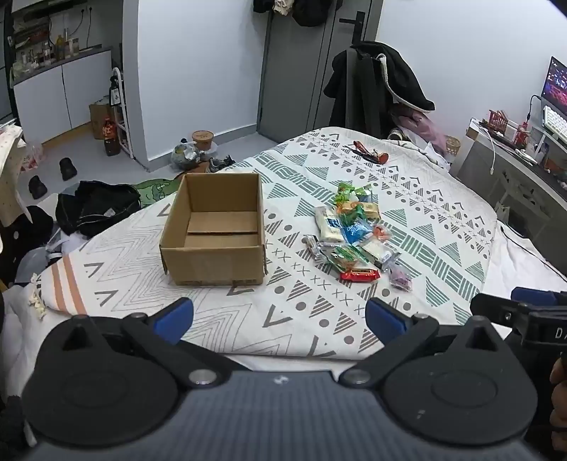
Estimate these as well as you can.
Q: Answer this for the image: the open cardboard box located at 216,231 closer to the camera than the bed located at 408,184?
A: Yes.
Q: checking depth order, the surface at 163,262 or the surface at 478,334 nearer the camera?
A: The surface at 478,334.
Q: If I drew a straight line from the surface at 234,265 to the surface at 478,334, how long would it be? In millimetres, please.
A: 346 mm.
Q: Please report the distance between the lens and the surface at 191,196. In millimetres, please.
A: 529 mm.
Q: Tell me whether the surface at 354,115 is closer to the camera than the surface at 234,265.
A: No.
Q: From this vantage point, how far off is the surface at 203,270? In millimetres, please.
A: 388 mm.
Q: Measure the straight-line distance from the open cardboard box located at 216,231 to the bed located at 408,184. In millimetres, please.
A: 584 mm.
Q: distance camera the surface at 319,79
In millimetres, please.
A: 1427 mm.
